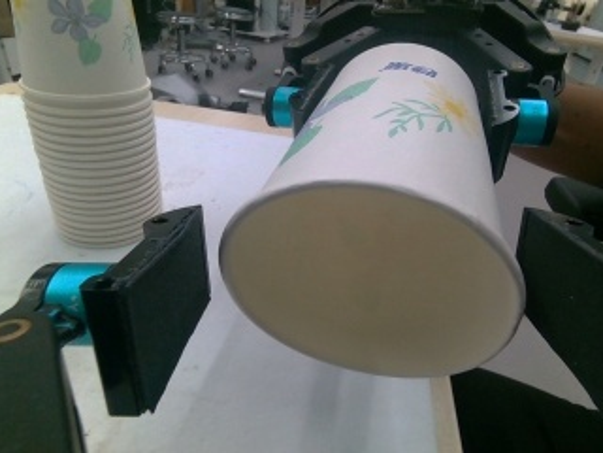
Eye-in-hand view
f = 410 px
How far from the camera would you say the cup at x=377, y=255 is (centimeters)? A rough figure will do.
Around 9 cm.

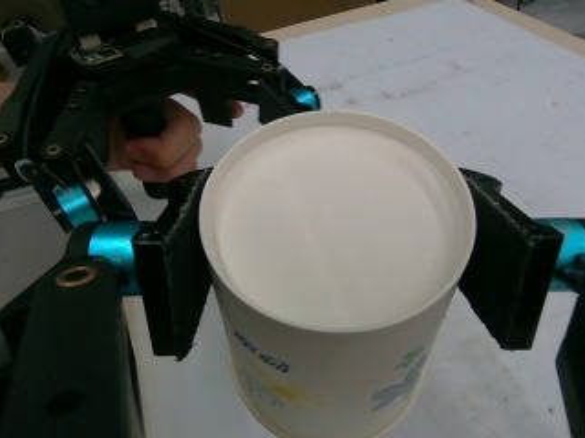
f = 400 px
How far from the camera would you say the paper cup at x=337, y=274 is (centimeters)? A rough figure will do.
Around 8 cm.

